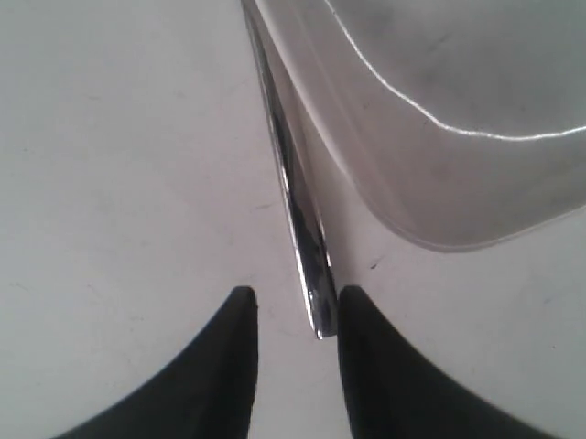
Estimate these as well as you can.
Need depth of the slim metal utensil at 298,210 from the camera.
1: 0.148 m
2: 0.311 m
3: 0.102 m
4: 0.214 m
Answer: 1
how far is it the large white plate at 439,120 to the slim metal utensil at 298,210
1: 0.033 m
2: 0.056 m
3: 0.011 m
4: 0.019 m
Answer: 2
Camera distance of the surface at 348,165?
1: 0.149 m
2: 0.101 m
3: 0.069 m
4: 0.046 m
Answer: 1
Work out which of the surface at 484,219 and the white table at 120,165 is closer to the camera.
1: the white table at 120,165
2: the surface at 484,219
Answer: 1
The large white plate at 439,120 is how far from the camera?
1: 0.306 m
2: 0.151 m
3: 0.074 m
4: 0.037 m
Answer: 2
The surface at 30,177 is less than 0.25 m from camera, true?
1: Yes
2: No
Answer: 1
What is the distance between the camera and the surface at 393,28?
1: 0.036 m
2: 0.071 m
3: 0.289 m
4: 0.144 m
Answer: 4
